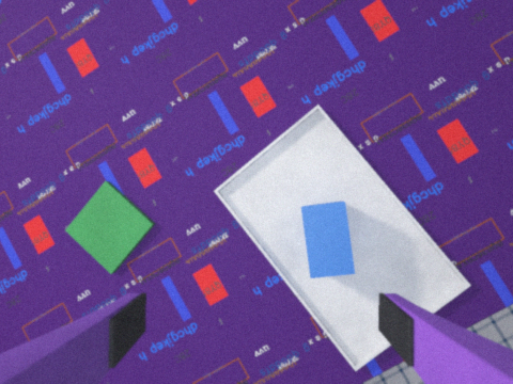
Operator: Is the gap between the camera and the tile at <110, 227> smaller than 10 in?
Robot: Nope
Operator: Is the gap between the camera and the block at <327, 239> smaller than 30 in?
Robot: Yep
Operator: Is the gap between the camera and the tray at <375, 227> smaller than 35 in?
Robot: Yep
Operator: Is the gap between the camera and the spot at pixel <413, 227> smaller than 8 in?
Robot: Nope
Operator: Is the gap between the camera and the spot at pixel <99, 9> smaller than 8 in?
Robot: Nope
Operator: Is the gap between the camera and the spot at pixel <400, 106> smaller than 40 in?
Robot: Yep
